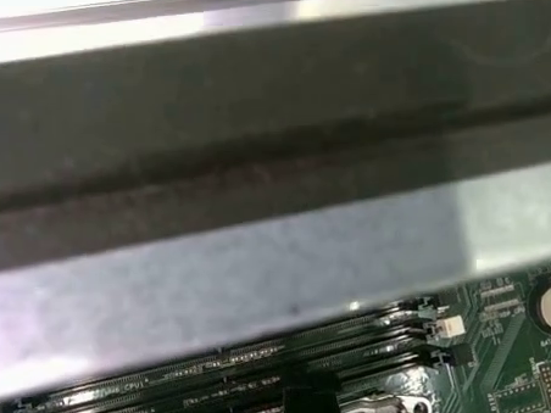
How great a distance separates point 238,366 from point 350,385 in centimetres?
4.2

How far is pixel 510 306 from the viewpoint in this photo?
0.627ft

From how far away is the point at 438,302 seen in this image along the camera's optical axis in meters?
0.171

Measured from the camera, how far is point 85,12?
0.212 metres

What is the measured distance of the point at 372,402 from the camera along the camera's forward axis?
0.173 meters

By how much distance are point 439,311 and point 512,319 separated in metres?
0.041

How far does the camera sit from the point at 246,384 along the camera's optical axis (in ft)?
0.559

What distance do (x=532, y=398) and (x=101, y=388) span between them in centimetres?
16.1

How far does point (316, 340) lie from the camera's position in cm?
17.6

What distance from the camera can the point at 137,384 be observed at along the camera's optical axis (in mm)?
166

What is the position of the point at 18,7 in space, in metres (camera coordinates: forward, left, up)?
(0.206, 0.110, 0.085)

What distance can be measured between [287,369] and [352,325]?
0.028 meters

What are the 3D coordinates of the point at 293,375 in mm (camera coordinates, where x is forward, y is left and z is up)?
(173, -6, -61)

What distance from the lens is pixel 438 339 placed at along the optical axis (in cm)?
17.3

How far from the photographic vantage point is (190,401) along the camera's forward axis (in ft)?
0.549

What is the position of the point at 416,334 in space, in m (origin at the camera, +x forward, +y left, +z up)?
(0.179, -0.053, -0.048)
